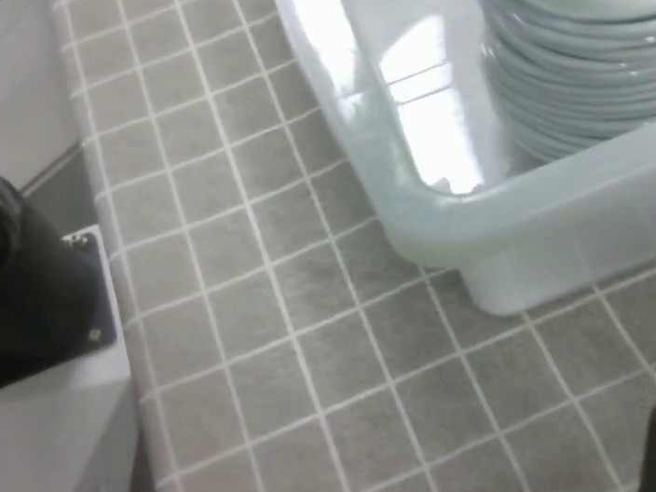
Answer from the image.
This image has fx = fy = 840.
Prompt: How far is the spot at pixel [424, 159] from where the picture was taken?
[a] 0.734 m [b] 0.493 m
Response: b

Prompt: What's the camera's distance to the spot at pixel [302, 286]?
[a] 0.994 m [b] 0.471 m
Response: b

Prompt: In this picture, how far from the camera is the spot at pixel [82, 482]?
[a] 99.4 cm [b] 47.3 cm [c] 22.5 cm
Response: b

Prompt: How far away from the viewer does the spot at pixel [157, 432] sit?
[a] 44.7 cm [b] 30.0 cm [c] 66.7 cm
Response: a

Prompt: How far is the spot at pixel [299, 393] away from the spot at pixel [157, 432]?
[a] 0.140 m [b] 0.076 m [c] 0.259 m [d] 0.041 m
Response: b

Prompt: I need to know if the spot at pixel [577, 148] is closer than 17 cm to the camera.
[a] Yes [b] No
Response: b

